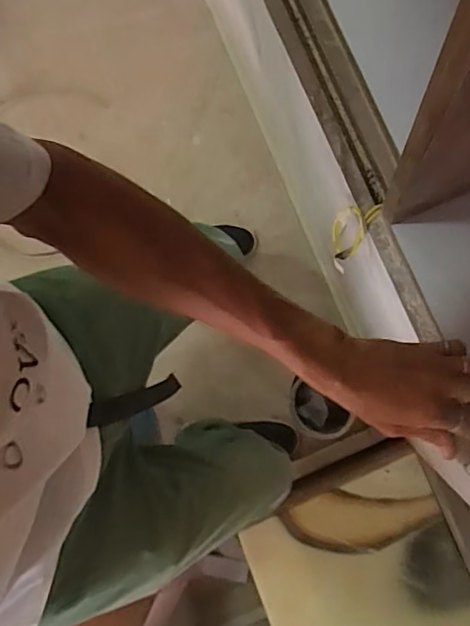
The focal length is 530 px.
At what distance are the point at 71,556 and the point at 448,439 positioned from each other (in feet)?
1.23

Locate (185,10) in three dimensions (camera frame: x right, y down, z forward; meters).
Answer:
(-0.116, -0.742, 1.272)

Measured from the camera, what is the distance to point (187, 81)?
4.290ft

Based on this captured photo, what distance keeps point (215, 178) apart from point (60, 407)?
1.04 m

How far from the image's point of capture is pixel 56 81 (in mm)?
1416

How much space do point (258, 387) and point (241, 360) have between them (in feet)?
0.23

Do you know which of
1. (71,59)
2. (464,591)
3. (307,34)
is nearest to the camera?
(307,34)

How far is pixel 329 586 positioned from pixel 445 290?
0.68 metres

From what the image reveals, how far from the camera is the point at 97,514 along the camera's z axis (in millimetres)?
589

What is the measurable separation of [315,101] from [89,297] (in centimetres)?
31.0

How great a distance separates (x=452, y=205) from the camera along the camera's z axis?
47.1 cm

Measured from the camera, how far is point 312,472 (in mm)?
1023

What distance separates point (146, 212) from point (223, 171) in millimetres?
1015

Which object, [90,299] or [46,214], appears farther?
[90,299]

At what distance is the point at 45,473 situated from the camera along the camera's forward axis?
1.261ft

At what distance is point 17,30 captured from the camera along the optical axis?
139.0 cm

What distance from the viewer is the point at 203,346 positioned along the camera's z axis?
3.982ft

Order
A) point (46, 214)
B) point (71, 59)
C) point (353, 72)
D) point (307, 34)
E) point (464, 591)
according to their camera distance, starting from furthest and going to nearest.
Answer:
point (71, 59) > point (464, 591) > point (307, 34) > point (353, 72) > point (46, 214)

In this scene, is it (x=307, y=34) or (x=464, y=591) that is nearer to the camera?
(x=307, y=34)

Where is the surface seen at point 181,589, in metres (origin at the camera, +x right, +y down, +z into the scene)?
(-0.124, 0.736, 1.565)

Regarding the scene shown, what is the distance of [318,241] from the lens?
3.977ft

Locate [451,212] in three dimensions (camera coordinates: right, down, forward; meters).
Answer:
(0.207, -0.096, 0.470)

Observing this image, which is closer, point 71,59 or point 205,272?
point 205,272
